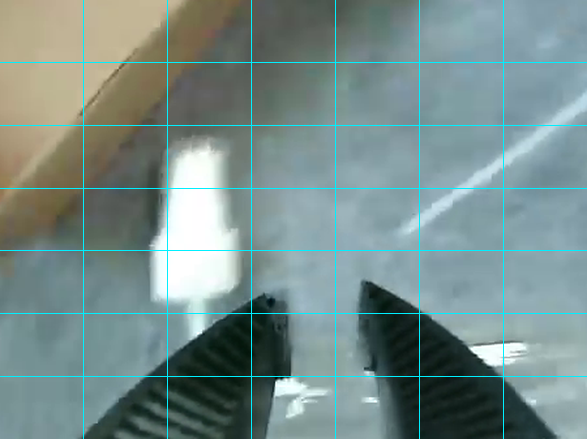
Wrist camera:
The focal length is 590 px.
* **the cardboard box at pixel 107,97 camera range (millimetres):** 145
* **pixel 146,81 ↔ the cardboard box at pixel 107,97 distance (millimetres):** 14
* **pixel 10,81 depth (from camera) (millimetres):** 187
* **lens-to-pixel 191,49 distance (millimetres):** 162
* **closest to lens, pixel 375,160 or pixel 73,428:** pixel 375,160
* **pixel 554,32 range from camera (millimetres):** 151
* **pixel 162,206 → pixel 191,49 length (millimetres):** 50
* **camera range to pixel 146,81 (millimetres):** 155
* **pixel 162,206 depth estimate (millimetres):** 185
